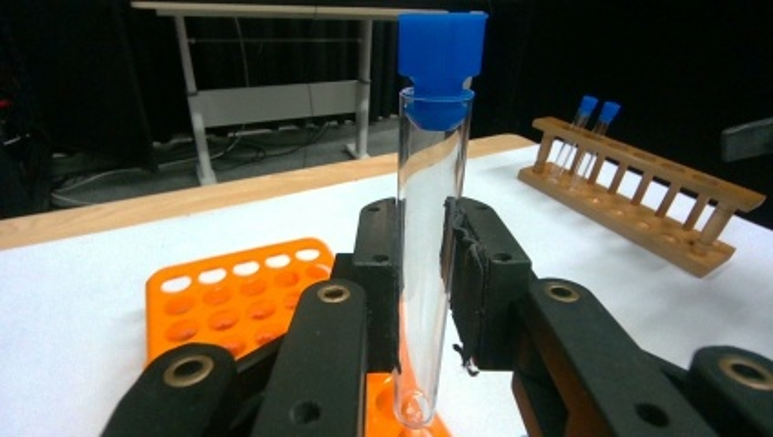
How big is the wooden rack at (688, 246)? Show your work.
Physical span ≈ 21.6 cm
Opposite edges: (534, 162), (720, 232)
Span in pixels = sqrt((720 - 534)^2 + (232 - 162)^2) = 199 px
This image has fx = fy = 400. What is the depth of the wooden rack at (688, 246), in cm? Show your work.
Depth = focal length * physical span / span in pixels = 400 * 21.6 / 199 = 43.4 cm
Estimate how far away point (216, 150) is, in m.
2.00
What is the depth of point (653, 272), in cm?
39.0
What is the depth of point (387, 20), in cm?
223.6
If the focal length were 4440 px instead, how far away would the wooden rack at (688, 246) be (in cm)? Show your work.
Depth = focal length * physical span / span in pixels = 4440 * 21.6 / 199 = 481.9 cm
